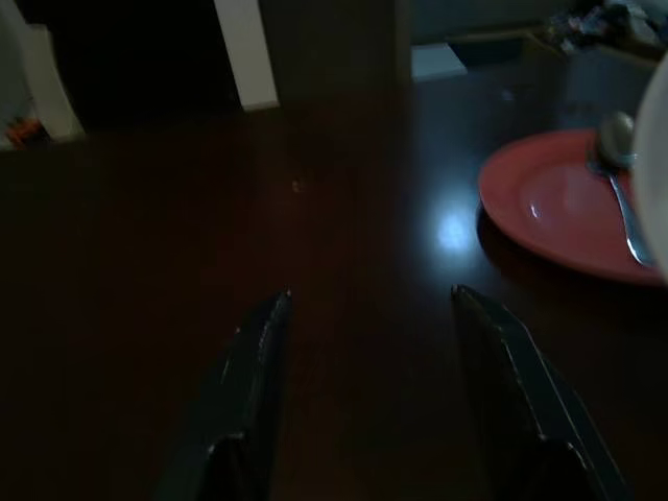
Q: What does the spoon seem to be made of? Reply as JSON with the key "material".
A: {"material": "metal"}
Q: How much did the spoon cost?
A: The photo doesn't show what the spoon cost, so I can't tell.
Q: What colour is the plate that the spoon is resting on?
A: The plate under the spoon is red.
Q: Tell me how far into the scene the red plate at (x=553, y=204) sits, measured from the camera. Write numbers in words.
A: fourteen inches
